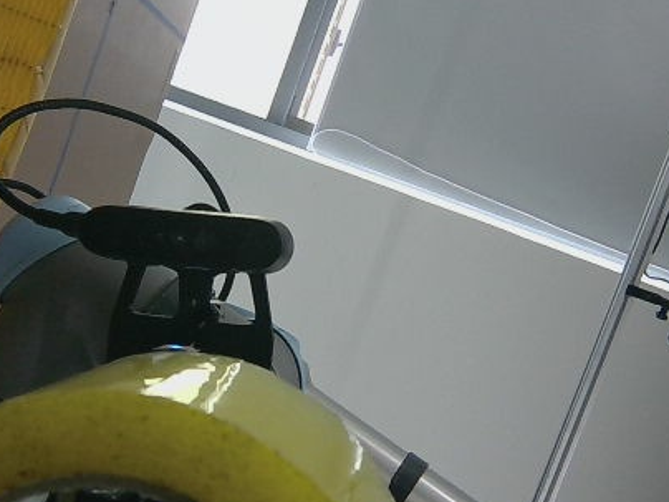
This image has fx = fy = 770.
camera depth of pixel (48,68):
70.6 centimetres
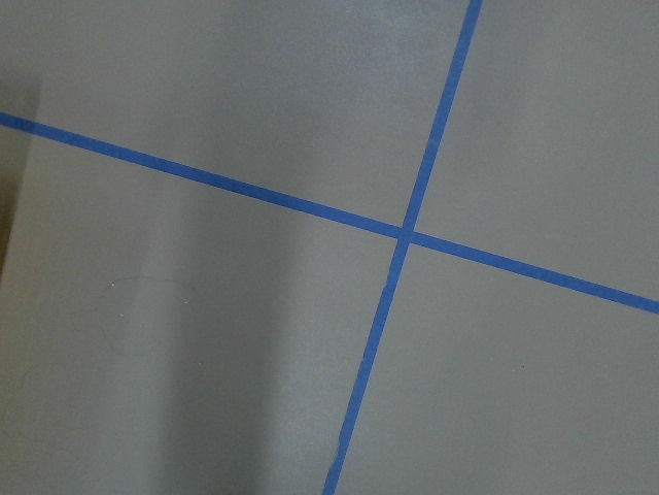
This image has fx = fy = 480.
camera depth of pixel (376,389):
40.0 centimetres
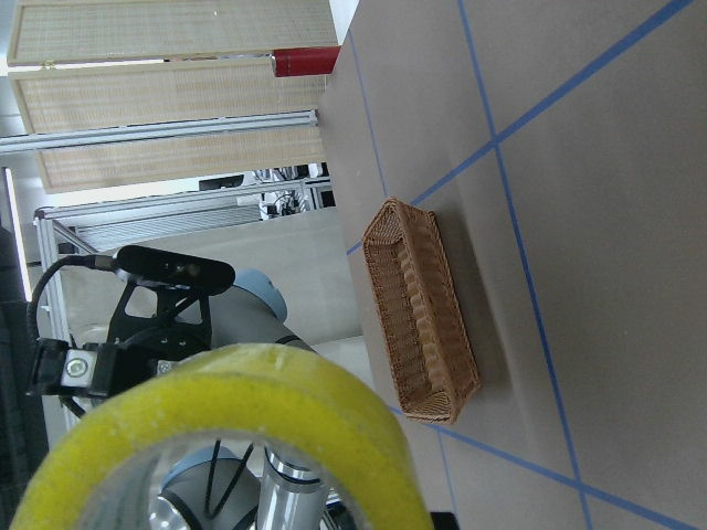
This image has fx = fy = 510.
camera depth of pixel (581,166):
46.3 centimetres
